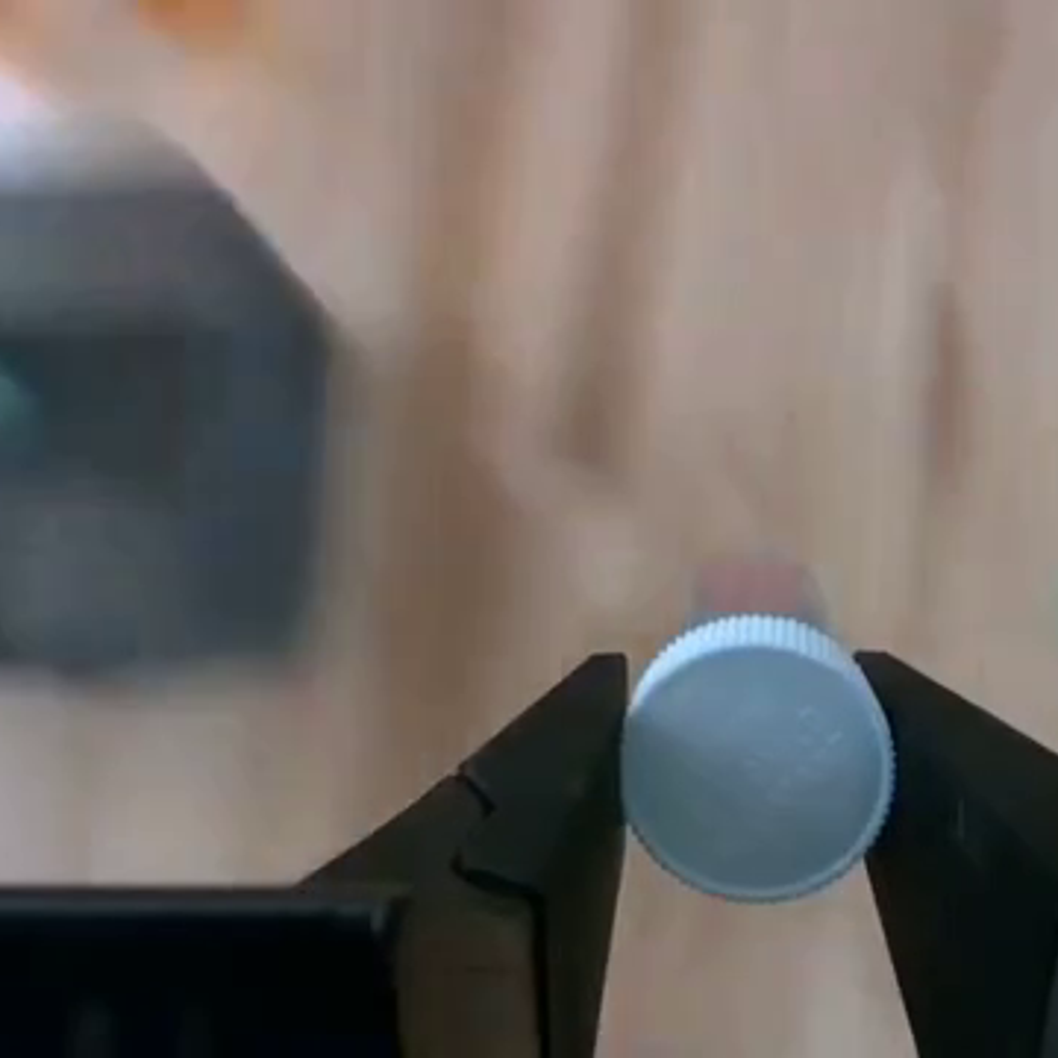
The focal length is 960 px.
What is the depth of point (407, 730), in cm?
30.5
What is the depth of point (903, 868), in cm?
8.6
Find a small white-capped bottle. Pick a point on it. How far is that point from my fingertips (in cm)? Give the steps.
Where the fingertips would meet: pixel (749, 702), depth ~ 11.0 cm
Small white-capped bottle: pixel (762, 756), depth ~ 9.0 cm
Forward = object depth - fingertip depth = 9.0 - 11.0 = -2.0 cm
Right of the fingertips ~ -0.1 cm
Down from the fingertips ~ 0.2 cm
Distance = sqrt(forward**2 + right**2 + down**2) = sqrt((-2.0)**2 + (-0.1)**2 + 0.2**2) = 2.0 cm
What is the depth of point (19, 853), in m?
0.314
